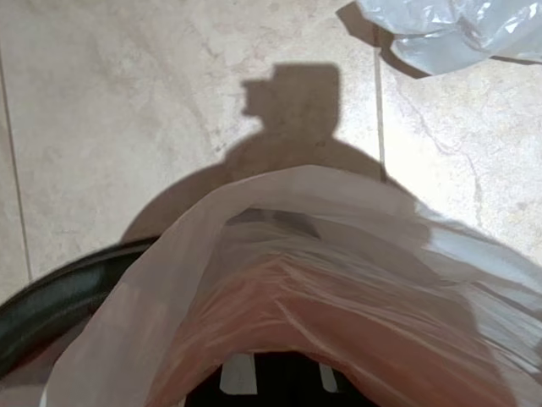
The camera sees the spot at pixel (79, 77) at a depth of 44.0 cm.
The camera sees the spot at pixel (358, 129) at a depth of 42.1 cm.
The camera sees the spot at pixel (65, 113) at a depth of 44.4 cm.
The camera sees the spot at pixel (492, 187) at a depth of 41.1 cm.
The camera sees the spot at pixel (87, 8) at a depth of 43.4 cm.
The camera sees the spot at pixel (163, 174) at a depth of 44.0 cm.
